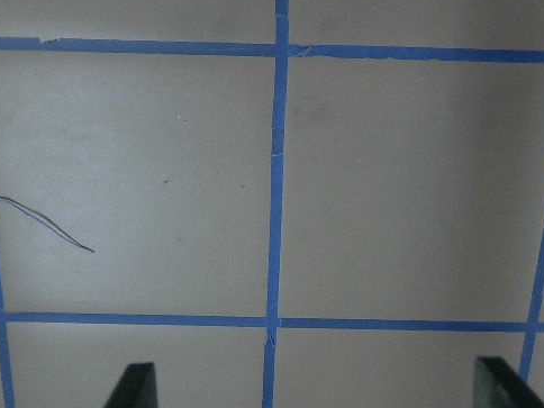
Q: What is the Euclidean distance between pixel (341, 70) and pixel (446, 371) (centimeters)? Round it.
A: 30 cm.
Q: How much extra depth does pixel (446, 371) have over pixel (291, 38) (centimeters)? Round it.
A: 9 cm.
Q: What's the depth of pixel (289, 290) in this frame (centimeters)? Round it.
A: 47 cm.
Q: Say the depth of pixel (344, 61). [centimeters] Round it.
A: 41 cm.
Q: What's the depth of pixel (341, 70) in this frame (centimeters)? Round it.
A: 42 cm.
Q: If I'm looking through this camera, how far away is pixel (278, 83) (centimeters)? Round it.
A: 42 cm.
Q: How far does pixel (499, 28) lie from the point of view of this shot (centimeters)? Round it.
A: 41 cm.
